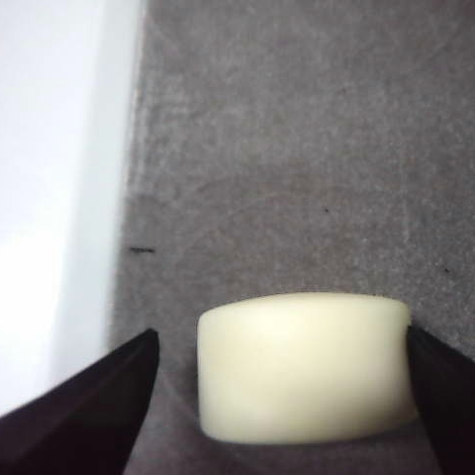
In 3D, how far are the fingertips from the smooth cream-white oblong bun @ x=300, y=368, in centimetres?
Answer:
2.1 centimetres
